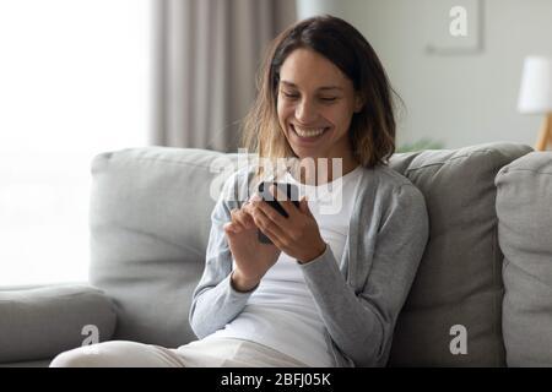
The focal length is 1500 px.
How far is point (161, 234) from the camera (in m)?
2.941
